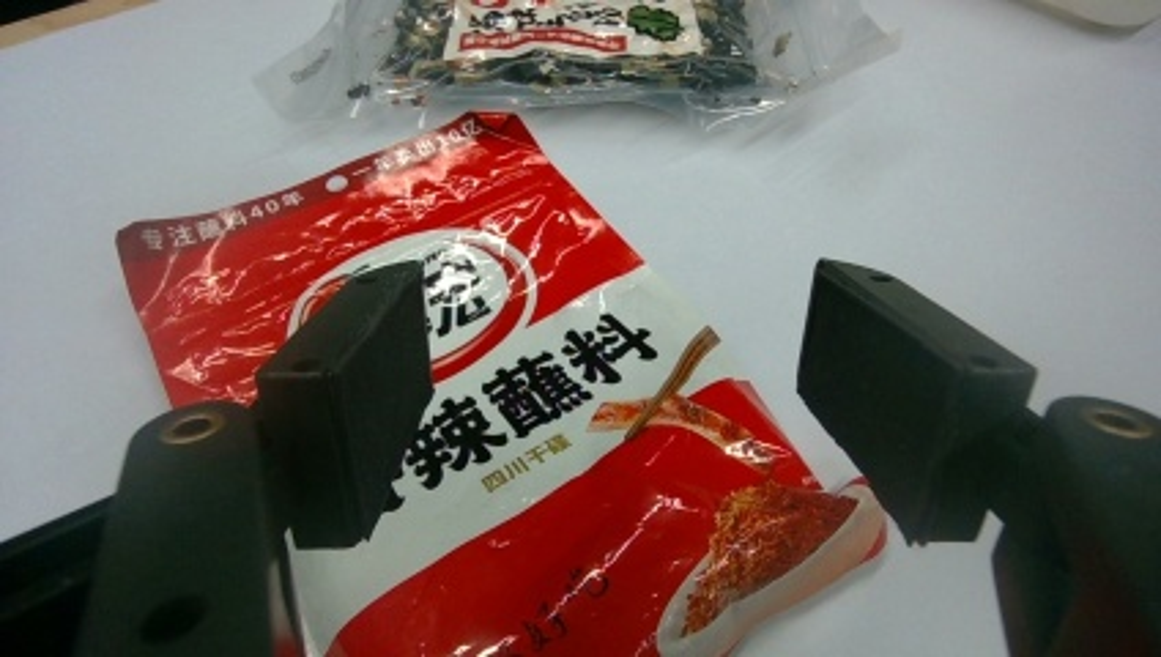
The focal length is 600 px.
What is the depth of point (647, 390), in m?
0.176
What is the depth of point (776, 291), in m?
0.211
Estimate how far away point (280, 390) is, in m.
0.073
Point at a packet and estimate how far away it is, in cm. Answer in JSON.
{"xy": [710, 61], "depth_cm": 26.3}
